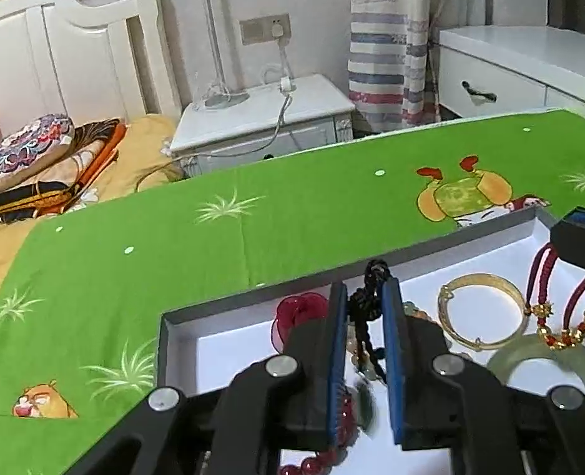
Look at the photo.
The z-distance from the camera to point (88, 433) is 21.1 centimeters.
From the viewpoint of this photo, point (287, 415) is 7.8 centimeters away.
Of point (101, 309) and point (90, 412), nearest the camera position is point (90, 412).
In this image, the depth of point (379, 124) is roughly 107.8 centimeters.
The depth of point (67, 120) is 100.4 centimeters.
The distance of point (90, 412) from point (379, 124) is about 104.7 centimeters.
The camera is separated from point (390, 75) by 98.7 centimeters.
